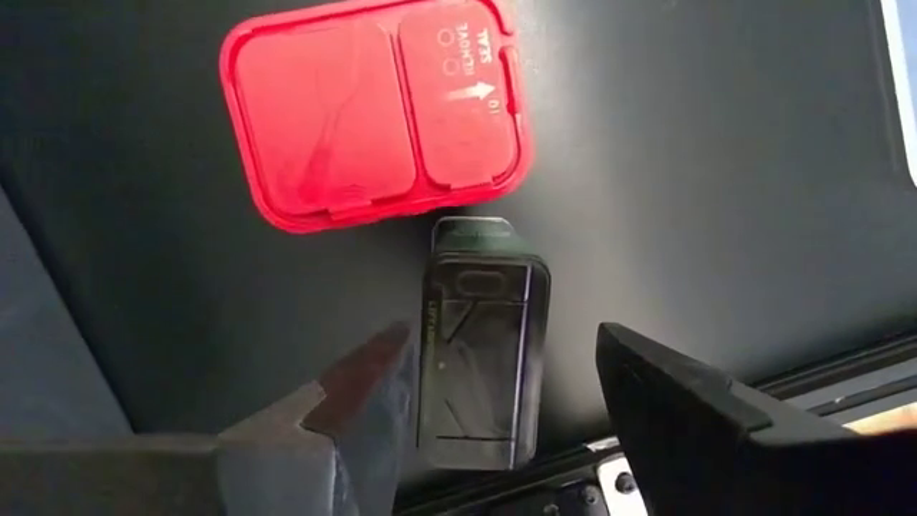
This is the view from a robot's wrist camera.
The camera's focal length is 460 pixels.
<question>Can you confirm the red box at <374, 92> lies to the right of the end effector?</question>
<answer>no</answer>
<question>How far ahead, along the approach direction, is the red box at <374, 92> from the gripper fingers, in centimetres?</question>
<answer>That'd be 0.8cm.</answer>
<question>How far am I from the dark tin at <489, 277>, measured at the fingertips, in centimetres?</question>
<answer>About 1.5cm straight-line.</answer>
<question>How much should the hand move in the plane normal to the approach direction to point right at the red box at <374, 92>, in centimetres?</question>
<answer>The gripper should go 2.9cm left and 5.5cm up.</answer>
